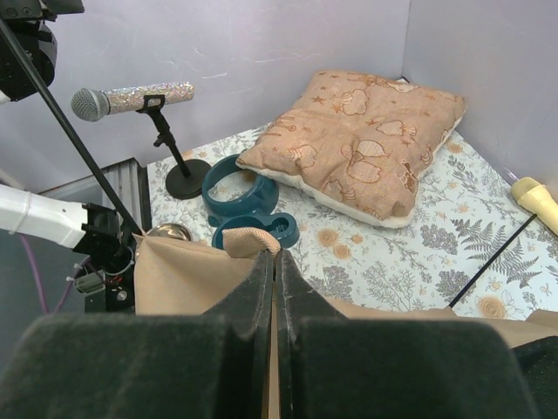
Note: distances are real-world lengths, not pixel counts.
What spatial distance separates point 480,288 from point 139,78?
77.1 cm

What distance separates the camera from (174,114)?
82.4 centimetres

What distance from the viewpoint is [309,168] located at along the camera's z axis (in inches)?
25.14

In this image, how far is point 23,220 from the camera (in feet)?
1.593

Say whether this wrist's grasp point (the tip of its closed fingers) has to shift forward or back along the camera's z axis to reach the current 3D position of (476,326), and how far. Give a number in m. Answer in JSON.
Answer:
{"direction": "back", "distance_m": 0.115}

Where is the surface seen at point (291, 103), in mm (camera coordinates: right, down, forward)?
(33, -291, 908)

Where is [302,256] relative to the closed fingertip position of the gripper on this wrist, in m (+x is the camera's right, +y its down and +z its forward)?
(0.043, 0.060, 0.484)

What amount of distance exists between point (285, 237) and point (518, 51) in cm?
50.3

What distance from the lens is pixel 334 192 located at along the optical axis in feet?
2.079

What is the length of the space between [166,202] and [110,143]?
0.217m

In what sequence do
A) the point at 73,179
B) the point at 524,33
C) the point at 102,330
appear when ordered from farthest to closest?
the point at 73,179, the point at 524,33, the point at 102,330

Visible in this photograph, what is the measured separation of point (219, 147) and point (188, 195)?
0.161 meters

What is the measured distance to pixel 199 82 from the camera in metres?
0.783

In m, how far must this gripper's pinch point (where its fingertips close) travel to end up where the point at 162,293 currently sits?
0.122

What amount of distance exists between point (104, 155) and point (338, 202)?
0.595 m

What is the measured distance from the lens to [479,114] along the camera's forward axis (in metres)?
0.691

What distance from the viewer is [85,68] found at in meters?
0.681

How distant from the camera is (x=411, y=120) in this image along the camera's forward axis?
0.651m

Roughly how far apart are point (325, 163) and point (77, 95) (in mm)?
424

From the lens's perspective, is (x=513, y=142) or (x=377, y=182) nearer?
(x=377, y=182)

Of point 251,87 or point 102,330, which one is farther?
point 251,87

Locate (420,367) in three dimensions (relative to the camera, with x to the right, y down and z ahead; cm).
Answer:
(1.3, 1.4, 3.1)

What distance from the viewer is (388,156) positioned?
612 millimetres

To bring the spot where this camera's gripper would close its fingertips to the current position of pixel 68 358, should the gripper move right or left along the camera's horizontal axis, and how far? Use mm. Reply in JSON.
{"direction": "left", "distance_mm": 18}

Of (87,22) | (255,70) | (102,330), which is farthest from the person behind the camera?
(255,70)

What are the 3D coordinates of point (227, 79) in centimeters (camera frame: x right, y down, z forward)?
(-12.2, -31.3, 80.2)
